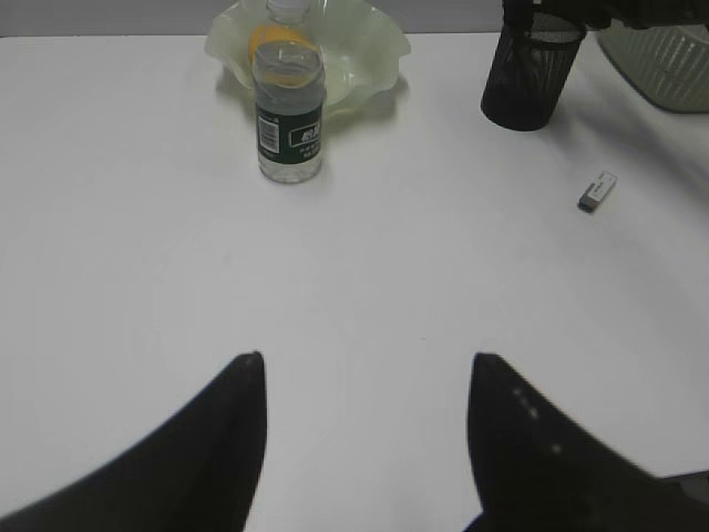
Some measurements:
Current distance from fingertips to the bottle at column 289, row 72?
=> 0.359m
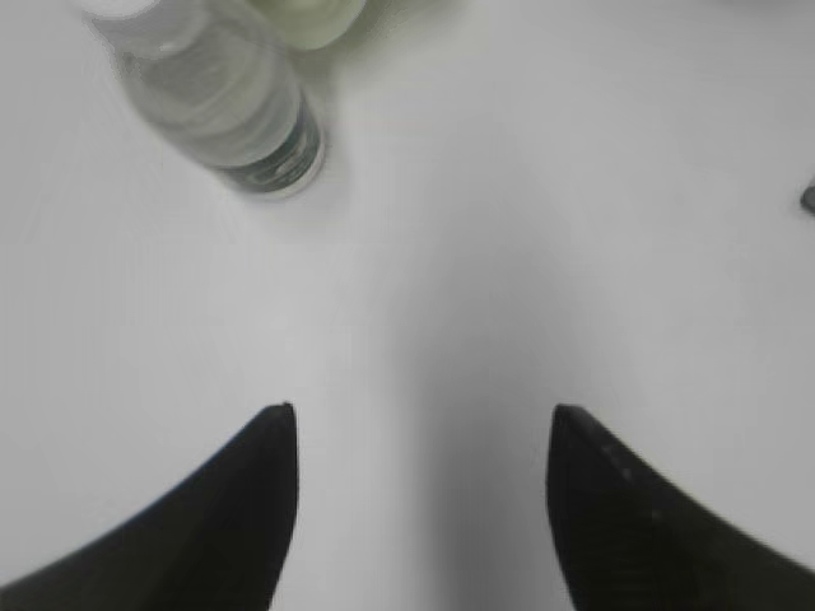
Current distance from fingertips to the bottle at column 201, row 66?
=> 0.164m
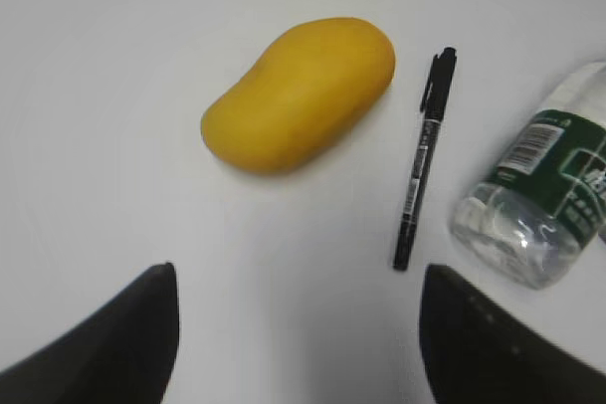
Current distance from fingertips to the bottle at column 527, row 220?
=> 0.164m
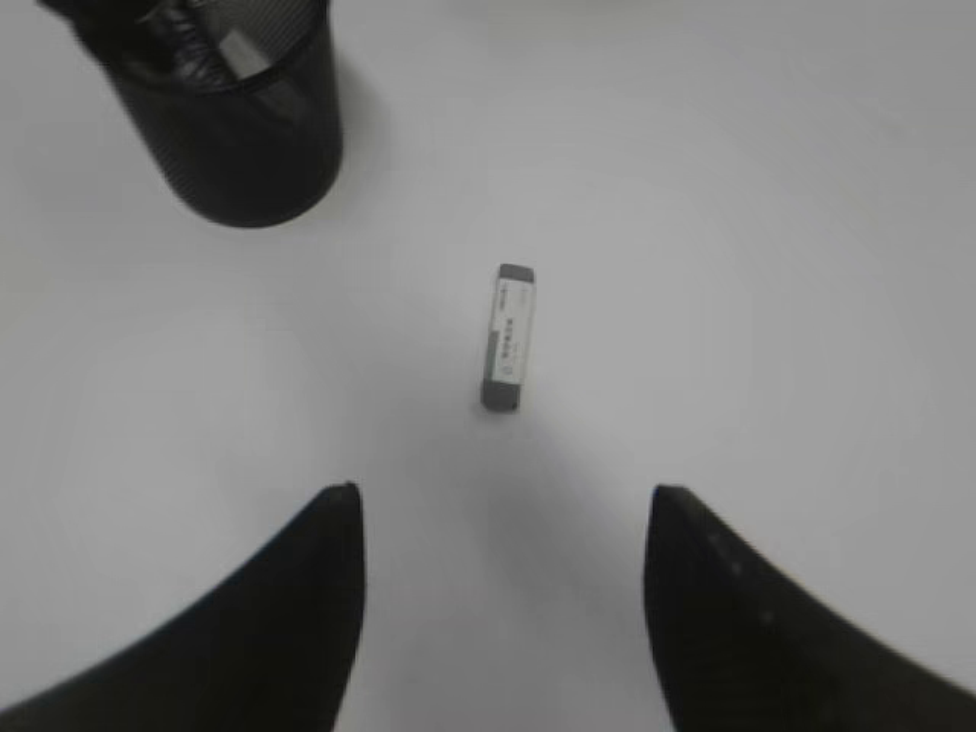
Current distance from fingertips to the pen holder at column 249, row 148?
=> 0.203m
